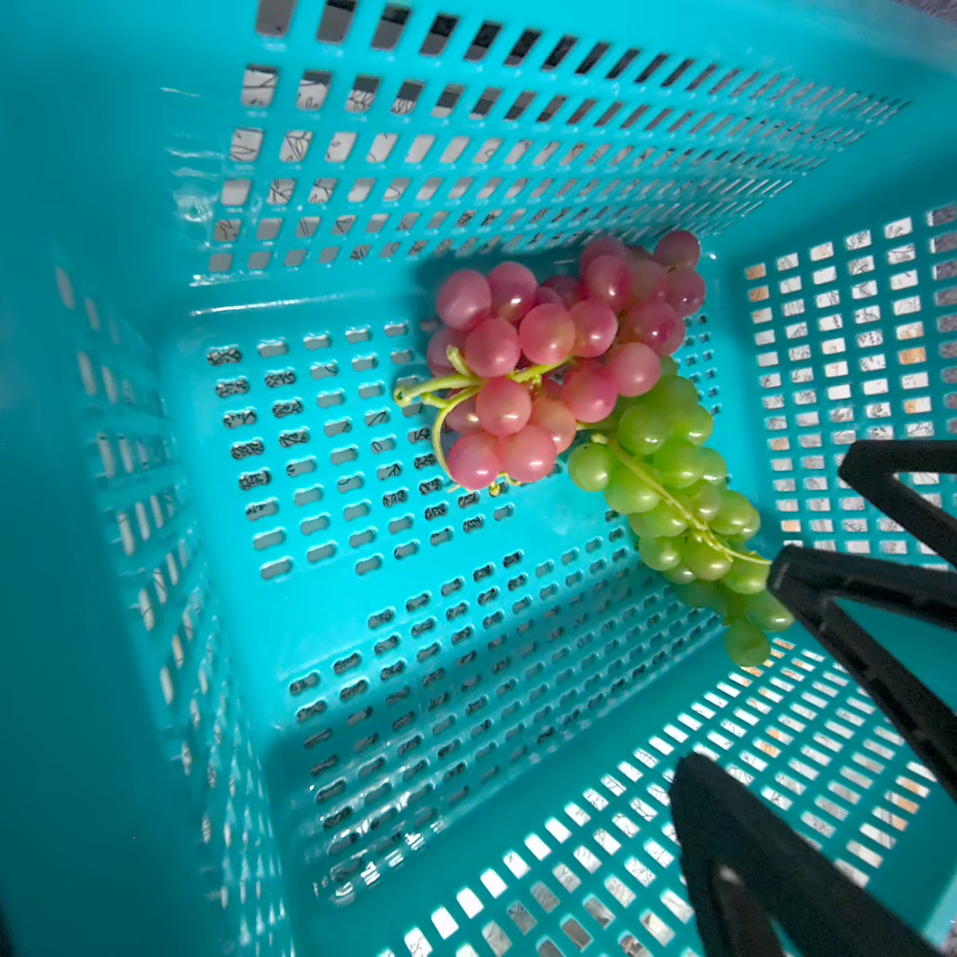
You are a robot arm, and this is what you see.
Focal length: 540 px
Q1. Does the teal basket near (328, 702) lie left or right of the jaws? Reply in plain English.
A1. Left, judging by the image.

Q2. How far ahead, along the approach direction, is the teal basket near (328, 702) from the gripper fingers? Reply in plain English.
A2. Close to 6.4 centimeters.

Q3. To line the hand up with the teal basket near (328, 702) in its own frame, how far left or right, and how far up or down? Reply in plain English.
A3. Shift 2.4 centimeters left and 5.5 centimeters down.

